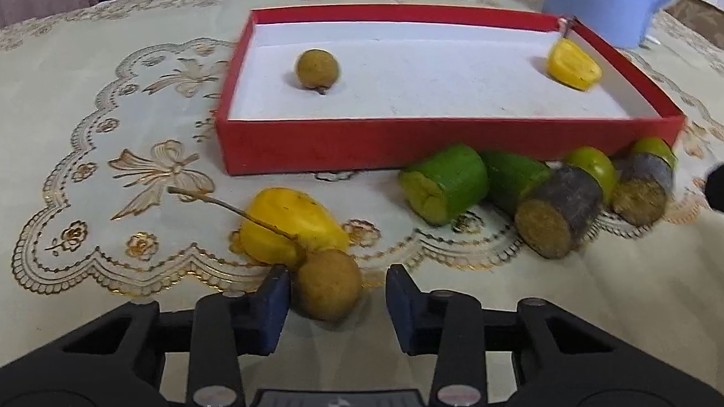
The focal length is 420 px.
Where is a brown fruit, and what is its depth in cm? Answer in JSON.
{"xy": [330, 280], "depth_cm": 15.0}
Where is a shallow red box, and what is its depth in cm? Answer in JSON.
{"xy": [429, 79], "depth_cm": 30.9}
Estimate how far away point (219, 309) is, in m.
0.090
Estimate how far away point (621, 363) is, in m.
0.060
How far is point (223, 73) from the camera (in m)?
0.320
